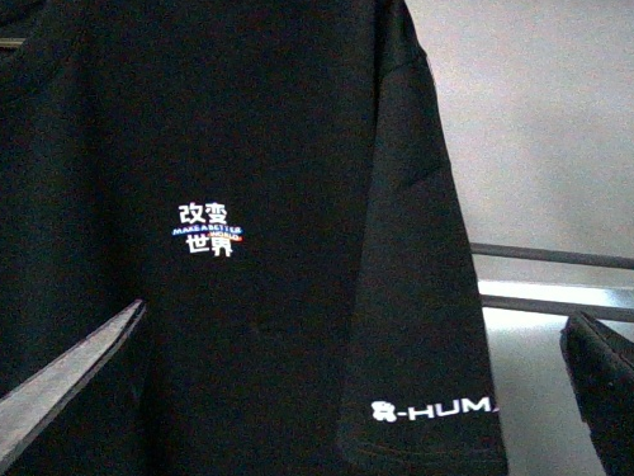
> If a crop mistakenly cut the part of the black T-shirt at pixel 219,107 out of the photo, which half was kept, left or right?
right
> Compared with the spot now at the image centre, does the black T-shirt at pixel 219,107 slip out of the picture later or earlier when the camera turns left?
later
